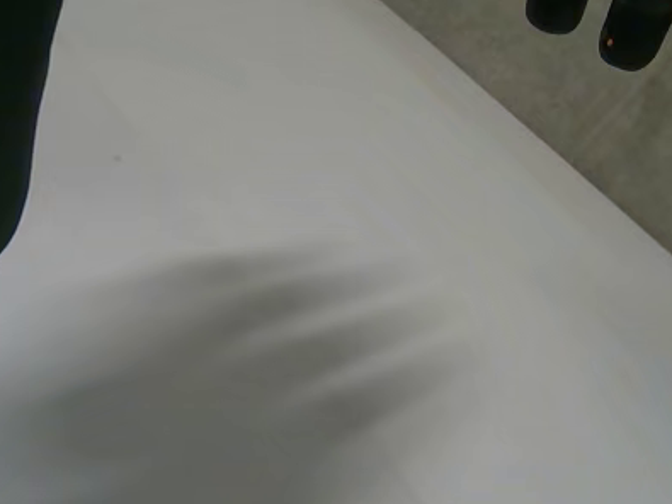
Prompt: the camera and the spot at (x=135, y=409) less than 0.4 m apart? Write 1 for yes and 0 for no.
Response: 1

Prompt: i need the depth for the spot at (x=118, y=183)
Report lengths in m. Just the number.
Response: 0.254

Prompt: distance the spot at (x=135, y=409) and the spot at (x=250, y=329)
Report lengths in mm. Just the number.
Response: 56

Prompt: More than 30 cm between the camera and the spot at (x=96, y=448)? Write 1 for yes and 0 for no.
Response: 0

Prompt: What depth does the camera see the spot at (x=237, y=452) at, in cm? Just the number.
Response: 19.5

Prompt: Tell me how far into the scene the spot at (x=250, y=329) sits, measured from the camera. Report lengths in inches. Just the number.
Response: 9.2

